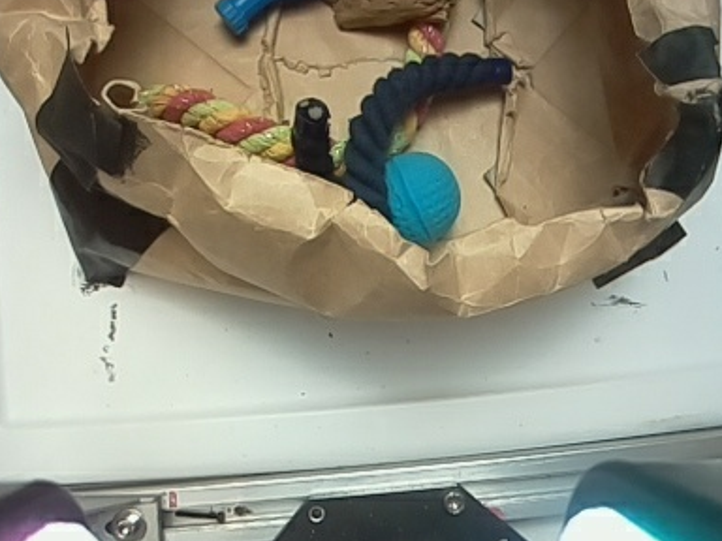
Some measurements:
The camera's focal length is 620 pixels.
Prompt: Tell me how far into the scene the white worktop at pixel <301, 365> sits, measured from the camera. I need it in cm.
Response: 28.4 cm.

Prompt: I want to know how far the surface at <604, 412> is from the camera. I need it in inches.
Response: 11.4 in.

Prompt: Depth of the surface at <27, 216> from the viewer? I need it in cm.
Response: 28.4 cm.

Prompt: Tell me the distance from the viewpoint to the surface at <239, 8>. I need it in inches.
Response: 11.4 in.

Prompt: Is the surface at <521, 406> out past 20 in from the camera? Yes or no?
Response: No.

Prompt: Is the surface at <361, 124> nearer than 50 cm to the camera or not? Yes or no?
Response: Yes.

